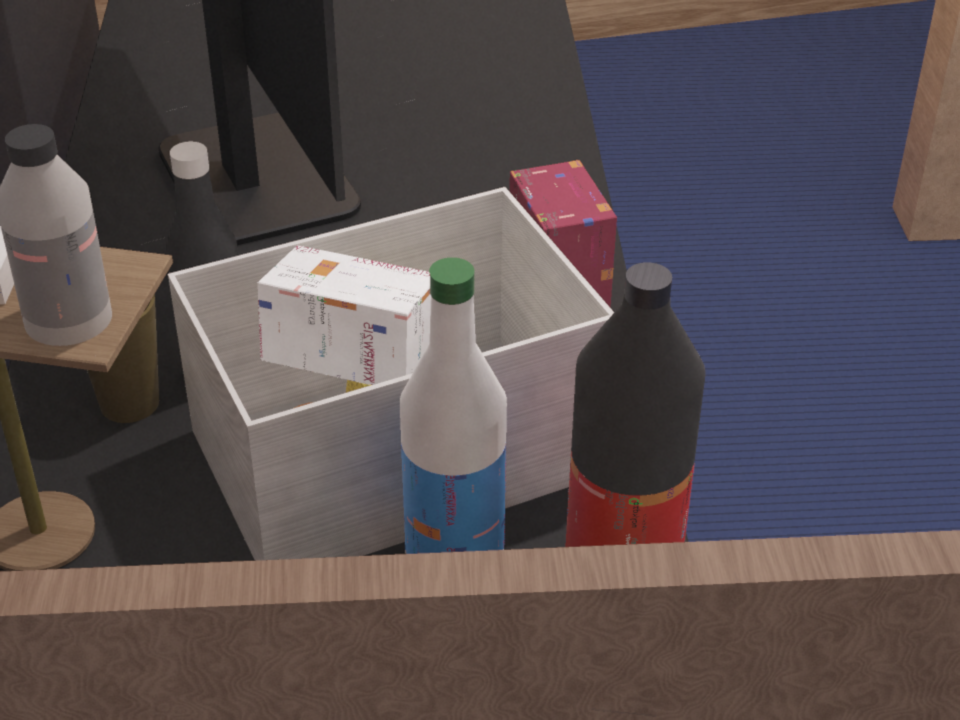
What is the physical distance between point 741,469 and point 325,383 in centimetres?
132.9

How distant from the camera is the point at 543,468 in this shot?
4.127 ft

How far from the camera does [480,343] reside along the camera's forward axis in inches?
55.95

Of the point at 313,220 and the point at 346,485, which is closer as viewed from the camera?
the point at 346,485

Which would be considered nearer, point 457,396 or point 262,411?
point 457,396

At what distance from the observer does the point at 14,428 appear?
1.16 metres

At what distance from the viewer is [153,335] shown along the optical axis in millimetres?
1307

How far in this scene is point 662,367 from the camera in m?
1.00

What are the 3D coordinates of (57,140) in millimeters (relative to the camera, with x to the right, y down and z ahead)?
(-589, -306, 2140)

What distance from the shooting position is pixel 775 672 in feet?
1.82

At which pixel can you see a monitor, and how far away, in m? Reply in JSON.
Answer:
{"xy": [303, 99], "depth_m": 1.362}

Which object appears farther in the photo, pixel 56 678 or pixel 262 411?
pixel 262 411

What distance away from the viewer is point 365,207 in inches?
63.20

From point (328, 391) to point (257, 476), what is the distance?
0.26 meters

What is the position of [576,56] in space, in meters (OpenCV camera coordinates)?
(0.117, -0.367, 1.856)

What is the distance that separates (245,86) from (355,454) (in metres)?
0.54

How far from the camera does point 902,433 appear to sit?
262.5cm

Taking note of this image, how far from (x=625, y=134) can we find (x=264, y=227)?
1.92 m
